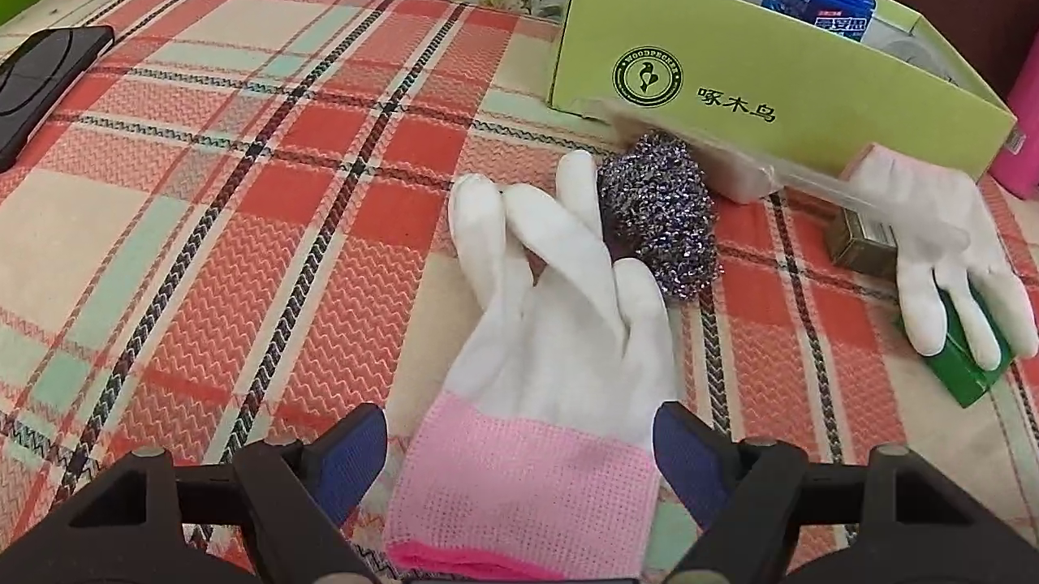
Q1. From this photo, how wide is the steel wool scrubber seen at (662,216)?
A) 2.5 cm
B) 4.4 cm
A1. B

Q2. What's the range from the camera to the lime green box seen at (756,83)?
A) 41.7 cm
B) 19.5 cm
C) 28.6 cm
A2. C

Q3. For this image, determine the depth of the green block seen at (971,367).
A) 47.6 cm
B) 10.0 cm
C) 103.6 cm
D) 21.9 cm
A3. D

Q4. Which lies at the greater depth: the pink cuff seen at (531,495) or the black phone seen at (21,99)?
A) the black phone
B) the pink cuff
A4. A

